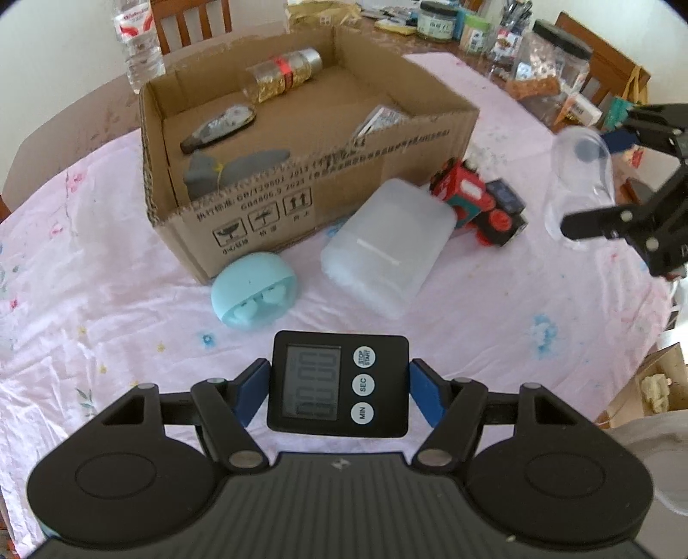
[request] Answer with the object that is smaller in real life, the frosted container at 385,251 or the cardboard box at 333,171. Answer in JSON.
[reply] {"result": "frosted container"}
[request] If the black digital timer at 340,385 marks the destination, how far should the cardboard box at 333,171 travel left/right, up/down and forward/back as the camera sees it? In cm, please. Count right and down and forward as positive. Answer in JSON.
[reply] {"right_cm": 0.4, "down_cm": 11.8, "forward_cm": -4.9}
[request] Looking at the picture, is the frosted container at 385,251 down or up from the black digital timer? Just say which. Answer in JSON.
[reply] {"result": "up"}
